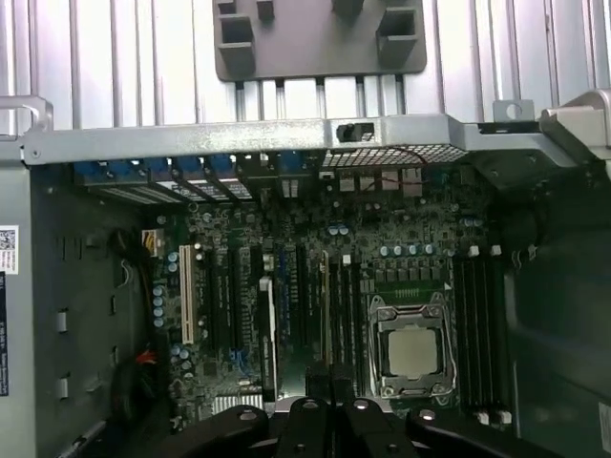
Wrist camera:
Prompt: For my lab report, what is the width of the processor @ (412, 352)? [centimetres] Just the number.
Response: 4.3

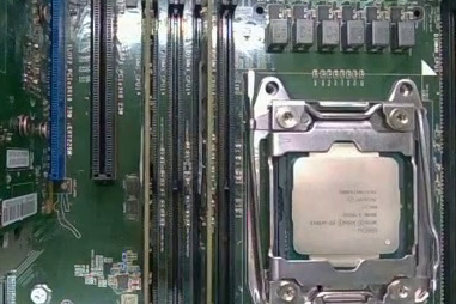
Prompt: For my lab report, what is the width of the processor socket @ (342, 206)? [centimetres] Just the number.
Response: 4.5

